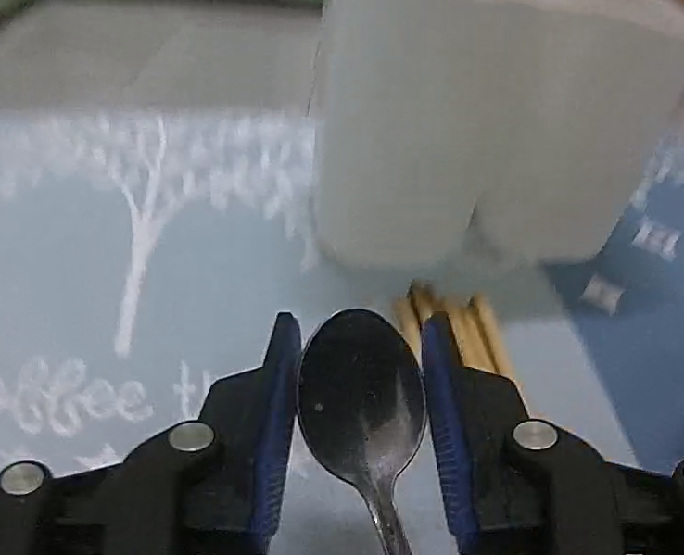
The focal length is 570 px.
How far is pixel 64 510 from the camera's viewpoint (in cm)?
6.9

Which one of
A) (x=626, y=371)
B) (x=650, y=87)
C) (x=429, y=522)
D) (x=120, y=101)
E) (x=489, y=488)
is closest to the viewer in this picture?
(x=489, y=488)

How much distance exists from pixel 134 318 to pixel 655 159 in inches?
13.07

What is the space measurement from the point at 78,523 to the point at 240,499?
23mm

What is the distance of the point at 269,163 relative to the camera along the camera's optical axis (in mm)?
285

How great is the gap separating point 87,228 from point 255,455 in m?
0.19

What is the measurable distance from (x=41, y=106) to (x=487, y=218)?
4.483 ft

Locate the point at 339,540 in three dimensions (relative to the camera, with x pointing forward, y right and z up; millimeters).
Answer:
(158, -1, -79)

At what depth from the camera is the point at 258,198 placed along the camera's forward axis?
0.869ft

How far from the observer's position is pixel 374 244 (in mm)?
234

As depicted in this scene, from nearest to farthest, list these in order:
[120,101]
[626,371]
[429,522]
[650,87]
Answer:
[429,522]
[650,87]
[626,371]
[120,101]

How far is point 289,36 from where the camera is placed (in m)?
1.70

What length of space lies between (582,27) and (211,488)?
0.18 metres

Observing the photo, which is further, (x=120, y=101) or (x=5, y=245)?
(x=120, y=101)

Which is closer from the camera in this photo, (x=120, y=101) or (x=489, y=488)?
(x=489, y=488)

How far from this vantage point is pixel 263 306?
22.0 centimetres

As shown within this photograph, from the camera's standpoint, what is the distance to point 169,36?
162.0 cm

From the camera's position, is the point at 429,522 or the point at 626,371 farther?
the point at 626,371

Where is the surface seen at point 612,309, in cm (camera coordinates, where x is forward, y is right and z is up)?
(23.7, 12.1, -1.8)

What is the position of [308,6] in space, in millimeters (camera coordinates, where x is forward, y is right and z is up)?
(1901, -130, 982)

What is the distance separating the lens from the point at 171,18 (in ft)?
5.73

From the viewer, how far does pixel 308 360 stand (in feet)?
0.42

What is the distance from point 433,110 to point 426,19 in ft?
0.12
